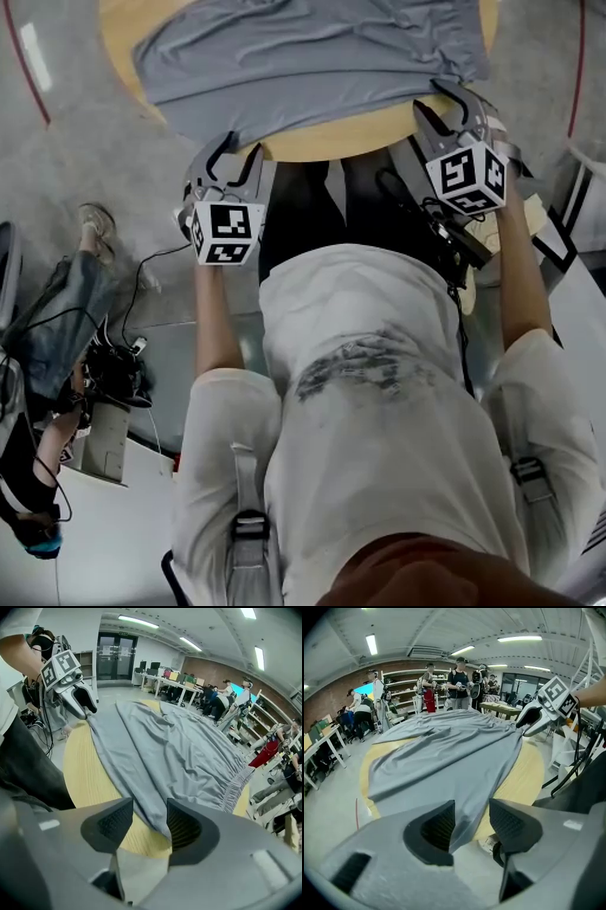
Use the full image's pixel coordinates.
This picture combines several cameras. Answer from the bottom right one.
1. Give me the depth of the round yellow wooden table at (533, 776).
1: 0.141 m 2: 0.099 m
1
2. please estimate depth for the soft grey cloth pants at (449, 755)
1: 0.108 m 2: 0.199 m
2
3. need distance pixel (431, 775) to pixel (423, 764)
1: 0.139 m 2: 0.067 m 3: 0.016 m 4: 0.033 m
4
